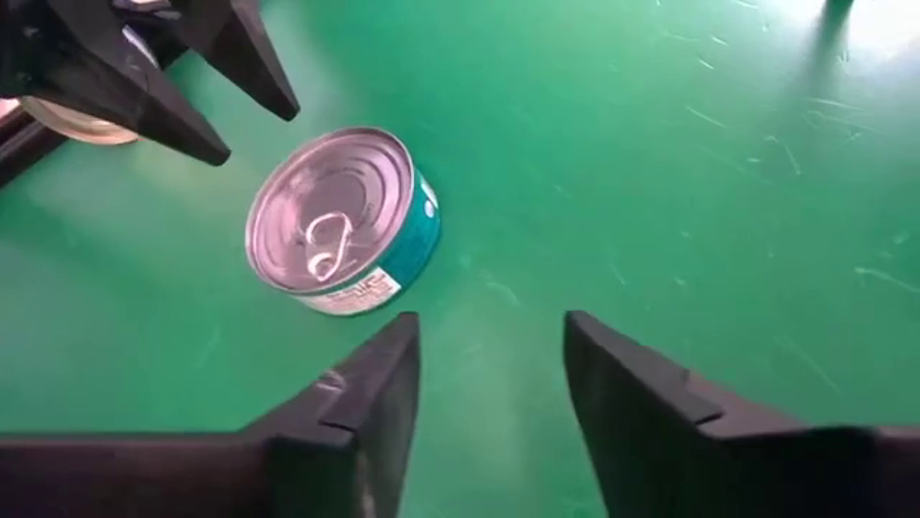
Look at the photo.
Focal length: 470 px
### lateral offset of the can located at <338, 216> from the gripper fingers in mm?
Probably 62 mm to the left.

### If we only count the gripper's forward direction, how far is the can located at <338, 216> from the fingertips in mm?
I'd say 99 mm.

